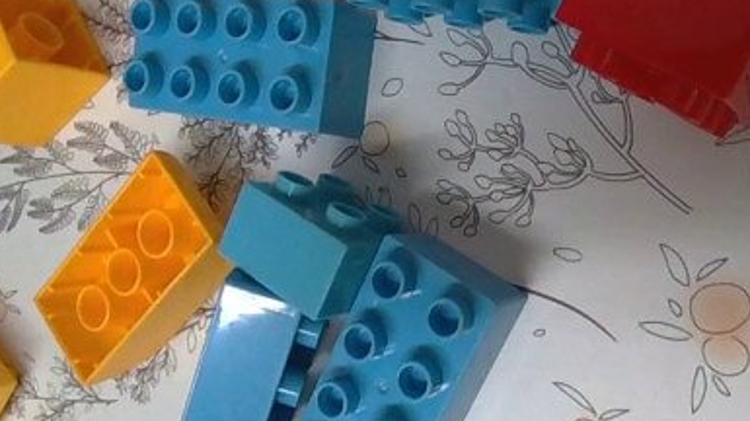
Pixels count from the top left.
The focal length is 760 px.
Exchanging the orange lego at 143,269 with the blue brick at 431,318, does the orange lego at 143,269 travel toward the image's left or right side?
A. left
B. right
B
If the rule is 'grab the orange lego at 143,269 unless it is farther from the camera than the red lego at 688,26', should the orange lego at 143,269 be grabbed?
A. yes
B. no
B
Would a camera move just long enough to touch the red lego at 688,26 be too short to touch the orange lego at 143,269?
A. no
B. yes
B
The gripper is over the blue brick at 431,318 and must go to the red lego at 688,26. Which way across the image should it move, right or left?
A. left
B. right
B
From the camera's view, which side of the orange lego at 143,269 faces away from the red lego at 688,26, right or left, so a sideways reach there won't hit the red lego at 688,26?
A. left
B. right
A
